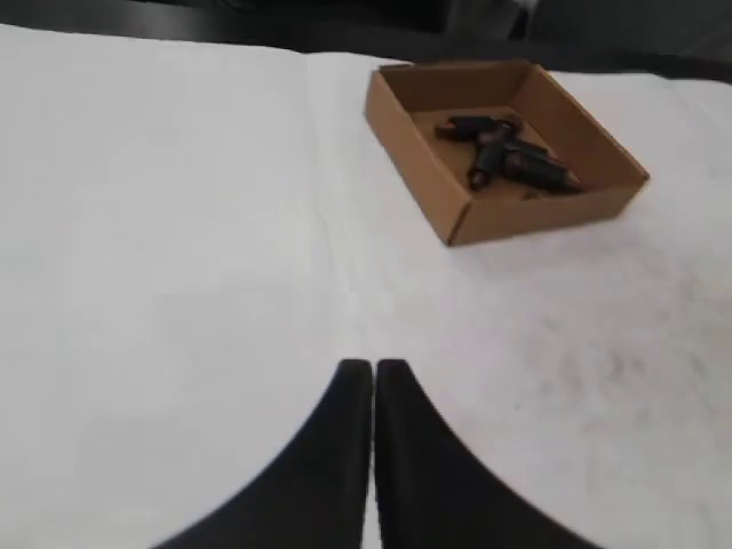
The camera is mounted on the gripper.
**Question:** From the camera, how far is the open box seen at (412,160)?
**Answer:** roughly 0.378 m

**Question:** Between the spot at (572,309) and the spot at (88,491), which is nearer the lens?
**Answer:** the spot at (88,491)

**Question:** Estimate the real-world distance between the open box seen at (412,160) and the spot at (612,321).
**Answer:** roughly 0.160 m

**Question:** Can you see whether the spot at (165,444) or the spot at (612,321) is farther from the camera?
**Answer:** the spot at (612,321)

